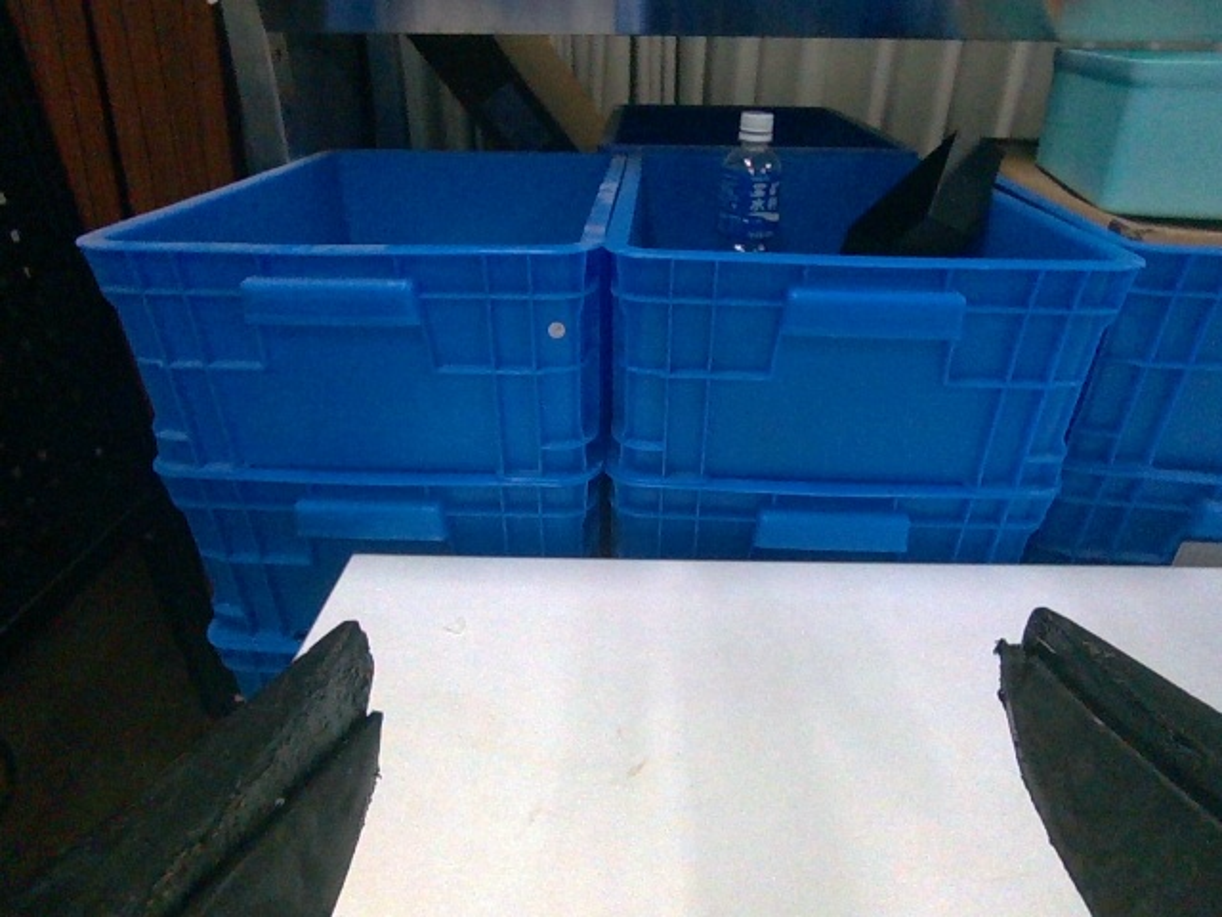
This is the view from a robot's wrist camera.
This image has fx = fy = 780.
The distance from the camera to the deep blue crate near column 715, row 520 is 54 cm.
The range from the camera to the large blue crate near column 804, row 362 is 48 cm.
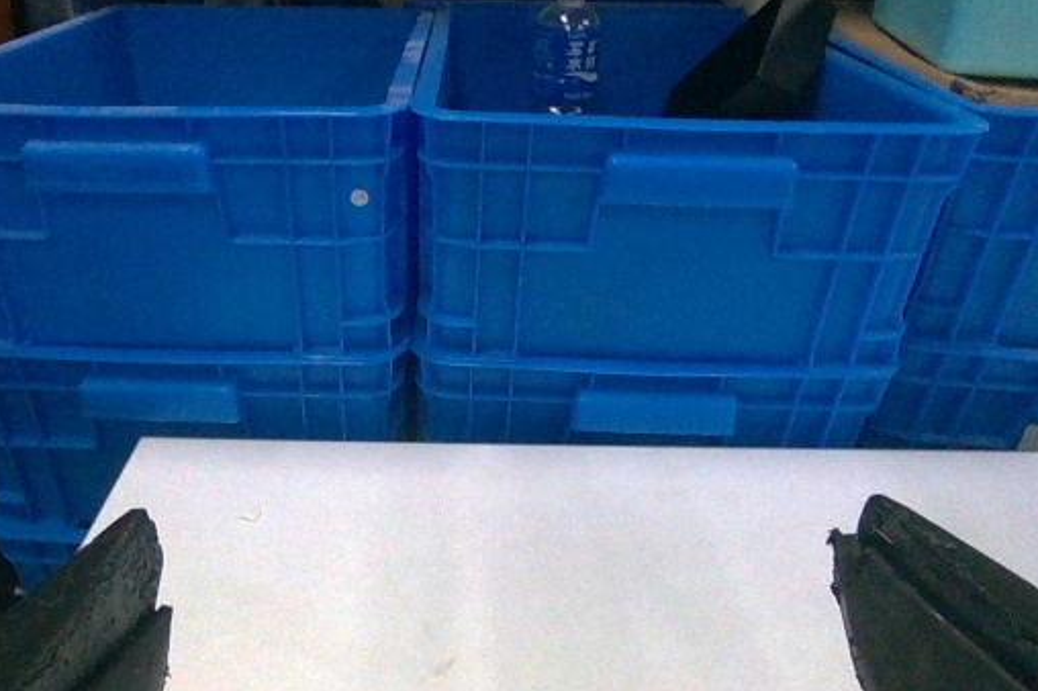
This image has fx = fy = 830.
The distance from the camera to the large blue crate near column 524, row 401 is 54 cm.
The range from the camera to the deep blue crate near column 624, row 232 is 48 cm.
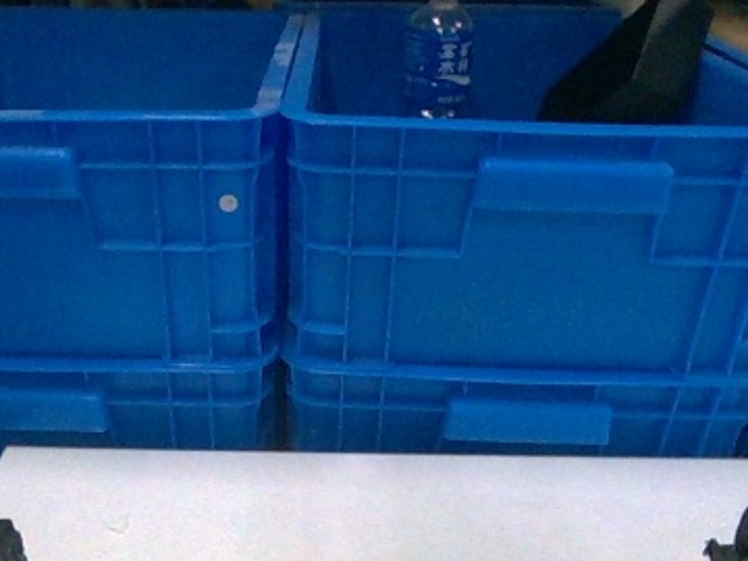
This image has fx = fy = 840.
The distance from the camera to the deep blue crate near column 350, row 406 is 54 cm.
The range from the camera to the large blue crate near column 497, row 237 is 48 cm.
